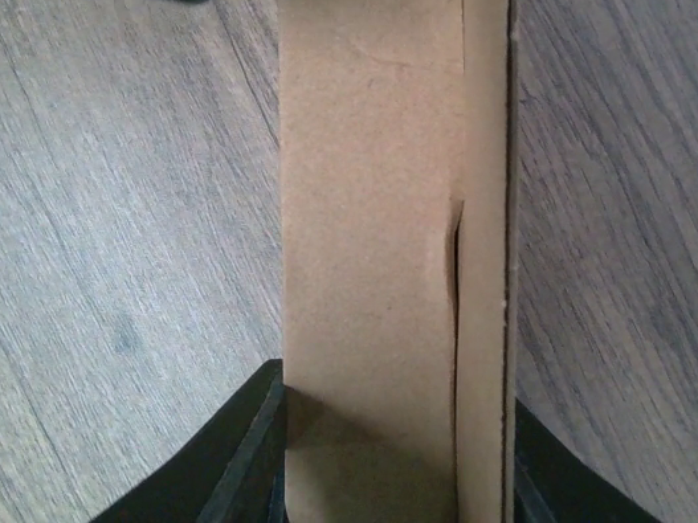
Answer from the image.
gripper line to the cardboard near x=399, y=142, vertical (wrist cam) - 46mm up
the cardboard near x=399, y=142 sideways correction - 4mm to the right
